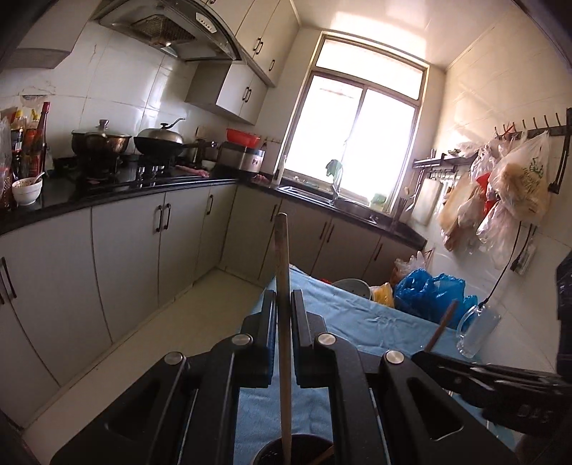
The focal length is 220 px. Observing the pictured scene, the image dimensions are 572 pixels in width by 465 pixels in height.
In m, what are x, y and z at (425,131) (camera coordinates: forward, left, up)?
(1.556, -1.314, 1.011)

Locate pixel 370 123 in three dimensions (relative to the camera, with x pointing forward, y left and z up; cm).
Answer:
(177.0, -81.8, 110.7)

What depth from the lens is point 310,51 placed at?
159.5 centimetres

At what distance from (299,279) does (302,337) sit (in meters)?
0.507

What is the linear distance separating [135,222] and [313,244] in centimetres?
114.4

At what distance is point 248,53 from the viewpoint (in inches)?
43.93

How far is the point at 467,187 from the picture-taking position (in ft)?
2.756

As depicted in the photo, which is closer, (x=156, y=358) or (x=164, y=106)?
(x=156, y=358)

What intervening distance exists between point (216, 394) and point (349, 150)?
2.142 m

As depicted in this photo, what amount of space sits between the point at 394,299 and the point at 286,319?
947mm

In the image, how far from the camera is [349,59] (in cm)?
162.3

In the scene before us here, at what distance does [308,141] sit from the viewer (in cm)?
197.6

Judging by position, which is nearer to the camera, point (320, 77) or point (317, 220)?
point (317, 220)

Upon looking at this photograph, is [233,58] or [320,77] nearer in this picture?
[233,58]

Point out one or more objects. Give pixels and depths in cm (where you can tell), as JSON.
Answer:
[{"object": "blue plastic bag", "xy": [429, 293], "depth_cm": 73.2}, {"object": "dark round holder", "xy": [272, 453]}, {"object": "wooden chopstick", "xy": [283, 322], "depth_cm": 11.3}]

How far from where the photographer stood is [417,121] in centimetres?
156.4

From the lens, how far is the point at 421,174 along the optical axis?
5.041 feet

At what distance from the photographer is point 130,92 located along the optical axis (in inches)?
31.93
